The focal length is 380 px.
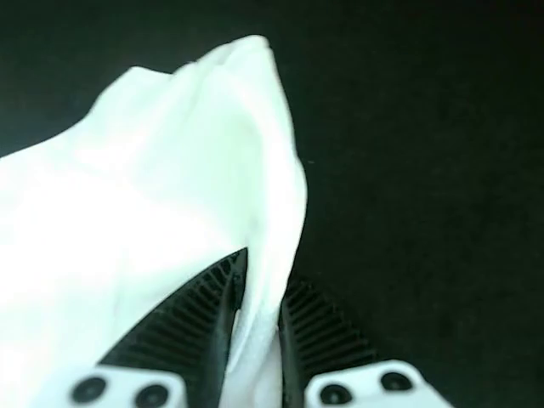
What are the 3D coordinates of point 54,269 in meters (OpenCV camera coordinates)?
(-0.080, 0.027, 0.146)

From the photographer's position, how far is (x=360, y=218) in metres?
0.145

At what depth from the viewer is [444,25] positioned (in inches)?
5.55

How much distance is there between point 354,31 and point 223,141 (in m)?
0.064

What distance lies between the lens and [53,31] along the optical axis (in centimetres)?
15.9

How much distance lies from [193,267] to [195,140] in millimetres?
47

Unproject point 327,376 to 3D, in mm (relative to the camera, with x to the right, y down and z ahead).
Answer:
(12, 35, 77)

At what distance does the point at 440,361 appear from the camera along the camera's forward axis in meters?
0.140

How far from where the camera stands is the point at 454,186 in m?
0.141

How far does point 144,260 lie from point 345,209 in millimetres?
77

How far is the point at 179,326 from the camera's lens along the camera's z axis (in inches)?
3.72

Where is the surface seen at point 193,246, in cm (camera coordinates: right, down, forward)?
(-2.7, 1.8, 14.2)

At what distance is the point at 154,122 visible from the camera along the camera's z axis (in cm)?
14.4

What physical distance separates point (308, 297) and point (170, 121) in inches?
3.25

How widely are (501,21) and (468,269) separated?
0.295 feet

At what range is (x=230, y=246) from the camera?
139mm

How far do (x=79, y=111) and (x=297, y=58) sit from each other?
0.295 feet

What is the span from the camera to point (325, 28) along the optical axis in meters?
0.147
